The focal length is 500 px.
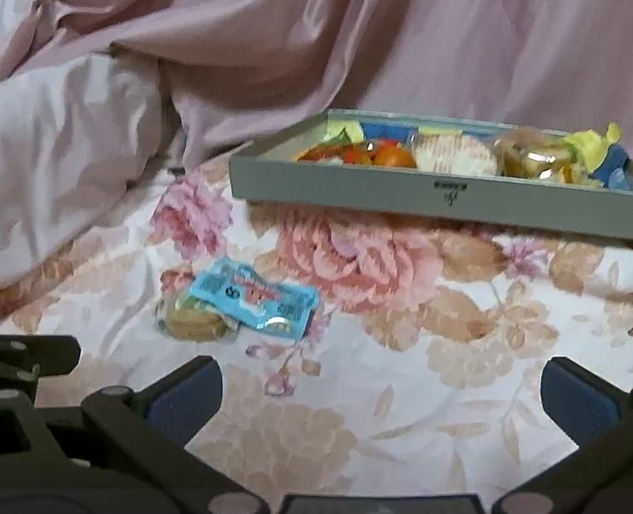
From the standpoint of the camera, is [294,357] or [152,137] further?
[152,137]

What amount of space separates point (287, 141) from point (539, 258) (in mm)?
283

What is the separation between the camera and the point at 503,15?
0.57 meters

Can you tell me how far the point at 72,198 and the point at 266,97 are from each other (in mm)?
283

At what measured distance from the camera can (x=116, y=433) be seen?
0.242 ft

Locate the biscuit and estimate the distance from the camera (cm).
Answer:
(192,319), 35.5 cm

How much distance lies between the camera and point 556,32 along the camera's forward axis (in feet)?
1.74

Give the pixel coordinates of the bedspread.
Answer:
[545,345]

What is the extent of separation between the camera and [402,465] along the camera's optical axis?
0.25 meters

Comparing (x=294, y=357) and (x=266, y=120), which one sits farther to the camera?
(x=266, y=120)

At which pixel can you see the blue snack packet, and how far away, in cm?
(256, 298), 36.6 cm

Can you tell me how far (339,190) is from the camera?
0.37 meters

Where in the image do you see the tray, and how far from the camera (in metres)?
[444,194], 0.346 metres

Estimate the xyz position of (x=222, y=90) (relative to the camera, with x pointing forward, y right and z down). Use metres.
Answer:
(0.574, -0.118, -0.200)

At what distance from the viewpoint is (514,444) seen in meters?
0.25

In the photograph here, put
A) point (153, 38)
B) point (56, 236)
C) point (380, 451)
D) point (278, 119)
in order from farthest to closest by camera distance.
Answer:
point (278, 119)
point (153, 38)
point (56, 236)
point (380, 451)

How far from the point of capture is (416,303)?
0.37m

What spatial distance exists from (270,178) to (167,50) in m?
0.23

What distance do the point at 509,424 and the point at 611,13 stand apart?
1.761 feet

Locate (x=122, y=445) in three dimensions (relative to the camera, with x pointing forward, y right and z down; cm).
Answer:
(7.0, -3.1, 3.0)

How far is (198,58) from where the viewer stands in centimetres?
51.3
